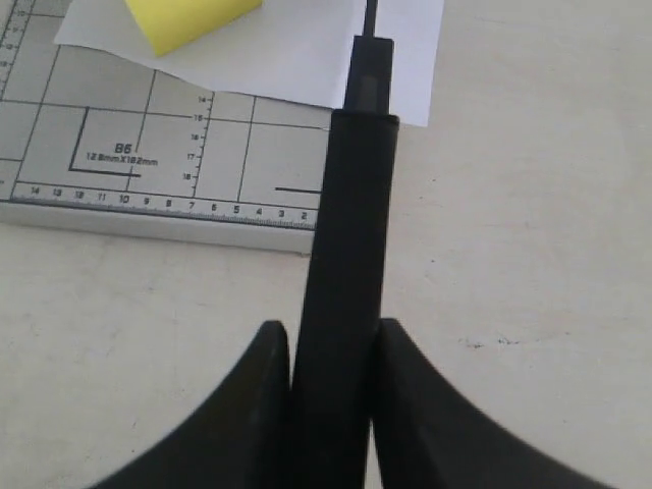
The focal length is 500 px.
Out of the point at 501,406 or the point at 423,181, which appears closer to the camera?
the point at 501,406

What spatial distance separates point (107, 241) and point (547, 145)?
0.225 m

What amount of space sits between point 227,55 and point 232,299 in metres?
0.115

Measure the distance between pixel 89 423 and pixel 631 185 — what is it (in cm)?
27.7

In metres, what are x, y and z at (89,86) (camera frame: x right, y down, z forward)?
(-0.109, -0.063, 0.235)

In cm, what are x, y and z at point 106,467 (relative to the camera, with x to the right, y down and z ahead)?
(-9.4, 10.6, 21.9)

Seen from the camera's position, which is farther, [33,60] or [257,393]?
[33,60]

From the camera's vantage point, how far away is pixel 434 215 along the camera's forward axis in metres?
0.249

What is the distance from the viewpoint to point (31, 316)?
239 mm

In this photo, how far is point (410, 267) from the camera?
0.791 feet

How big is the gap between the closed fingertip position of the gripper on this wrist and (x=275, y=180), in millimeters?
113

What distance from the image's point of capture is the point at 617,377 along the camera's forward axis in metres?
0.223

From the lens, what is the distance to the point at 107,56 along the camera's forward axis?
0.787 ft

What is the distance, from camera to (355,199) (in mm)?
125

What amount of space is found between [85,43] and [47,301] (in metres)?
0.124

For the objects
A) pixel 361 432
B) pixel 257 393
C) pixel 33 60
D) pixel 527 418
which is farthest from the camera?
pixel 33 60

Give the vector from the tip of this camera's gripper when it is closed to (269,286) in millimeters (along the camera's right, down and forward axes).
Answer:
(-28, -3, 120)

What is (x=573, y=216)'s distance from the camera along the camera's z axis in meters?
0.246

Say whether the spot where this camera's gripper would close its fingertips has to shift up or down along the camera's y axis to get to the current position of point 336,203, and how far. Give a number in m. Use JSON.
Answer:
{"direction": "up", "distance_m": 0.039}

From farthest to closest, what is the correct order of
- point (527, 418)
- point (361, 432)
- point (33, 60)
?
1. point (33, 60)
2. point (527, 418)
3. point (361, 432)

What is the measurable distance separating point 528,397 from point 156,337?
6.67 inches

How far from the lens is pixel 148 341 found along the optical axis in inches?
9.22

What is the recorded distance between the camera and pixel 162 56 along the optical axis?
0.783 ft

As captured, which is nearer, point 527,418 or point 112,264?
point 527,418

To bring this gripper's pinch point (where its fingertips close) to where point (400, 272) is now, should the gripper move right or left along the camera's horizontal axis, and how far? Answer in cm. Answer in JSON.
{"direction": "right", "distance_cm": 3.5}

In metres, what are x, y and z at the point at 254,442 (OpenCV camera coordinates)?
(-0.010, 0.033, 0.076)

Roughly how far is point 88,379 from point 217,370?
0.059 meters
